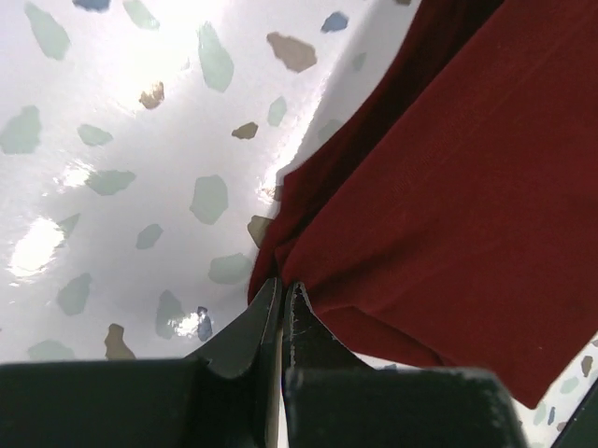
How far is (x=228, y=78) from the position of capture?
0.14 m

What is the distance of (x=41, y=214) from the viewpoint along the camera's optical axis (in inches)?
4.90

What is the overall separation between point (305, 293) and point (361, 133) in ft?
0.25

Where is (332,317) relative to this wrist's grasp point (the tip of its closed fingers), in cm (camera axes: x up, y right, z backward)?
(-1.9, 2.1, -2.5)

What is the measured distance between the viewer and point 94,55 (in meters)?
0.12

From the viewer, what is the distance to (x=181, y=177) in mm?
138

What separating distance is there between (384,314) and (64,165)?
0.15 meters

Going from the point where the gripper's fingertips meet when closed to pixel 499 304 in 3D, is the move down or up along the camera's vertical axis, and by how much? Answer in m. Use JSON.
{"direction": "down", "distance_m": 0.021}

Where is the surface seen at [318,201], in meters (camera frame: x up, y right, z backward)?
(0.011, 0.006, -0.160)

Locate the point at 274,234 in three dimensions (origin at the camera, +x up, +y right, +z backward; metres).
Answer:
(-0.003, -0.013, -0.156)

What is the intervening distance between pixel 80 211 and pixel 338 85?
4.33 inches

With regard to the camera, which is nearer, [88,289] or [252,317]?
[252,317]

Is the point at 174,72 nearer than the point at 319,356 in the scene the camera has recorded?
No

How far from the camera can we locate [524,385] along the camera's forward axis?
0.23 metres

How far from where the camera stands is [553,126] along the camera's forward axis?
0.602ft

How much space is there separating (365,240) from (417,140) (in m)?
0.05

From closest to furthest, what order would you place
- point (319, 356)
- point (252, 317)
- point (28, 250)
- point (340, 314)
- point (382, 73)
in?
1. point (319, 356)
2. point (252, 317)
3. point (28, 250)
4. point (382, 73)
5. point (340, 314)

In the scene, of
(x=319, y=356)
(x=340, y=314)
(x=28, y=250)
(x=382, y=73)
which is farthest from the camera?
(x=340, y=314)

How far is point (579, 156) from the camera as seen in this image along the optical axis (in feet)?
0.63

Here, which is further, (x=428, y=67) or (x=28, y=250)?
(x=428, y=67)

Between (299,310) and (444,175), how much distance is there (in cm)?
10.7

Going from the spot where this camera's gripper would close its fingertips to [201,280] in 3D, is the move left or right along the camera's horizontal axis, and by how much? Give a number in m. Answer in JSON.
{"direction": "left", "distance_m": 0.035}

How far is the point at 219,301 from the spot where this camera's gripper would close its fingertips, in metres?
0.03

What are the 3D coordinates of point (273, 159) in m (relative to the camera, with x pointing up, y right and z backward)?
(0.028, -0.013, -0.148)

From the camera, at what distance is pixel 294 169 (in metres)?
0.15

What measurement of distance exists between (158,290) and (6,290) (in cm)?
5.0

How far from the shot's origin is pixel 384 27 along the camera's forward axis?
151 mm
